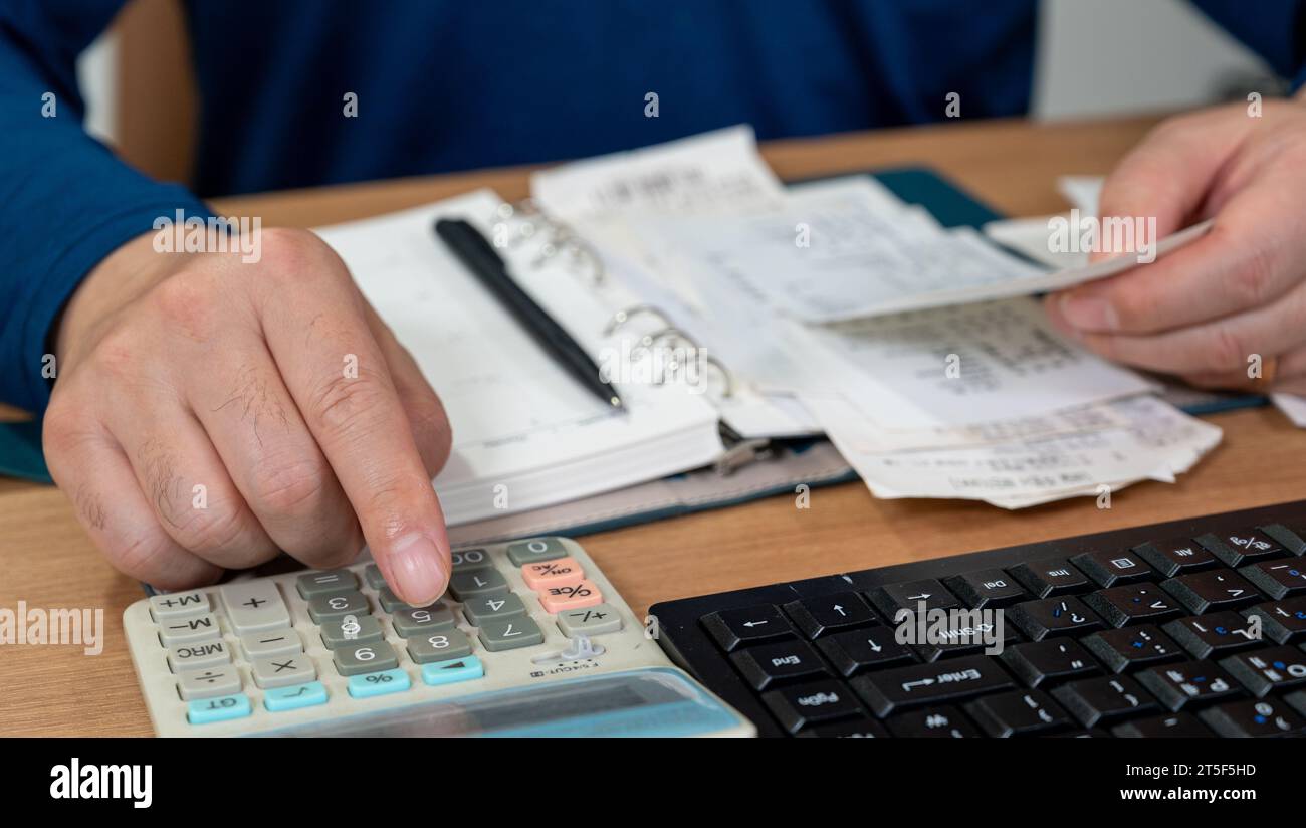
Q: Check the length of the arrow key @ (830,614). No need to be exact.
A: 2 centimeters
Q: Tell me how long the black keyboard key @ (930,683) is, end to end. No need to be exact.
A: 3 centimeters
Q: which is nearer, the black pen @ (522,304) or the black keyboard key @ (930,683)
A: The black keyboard key
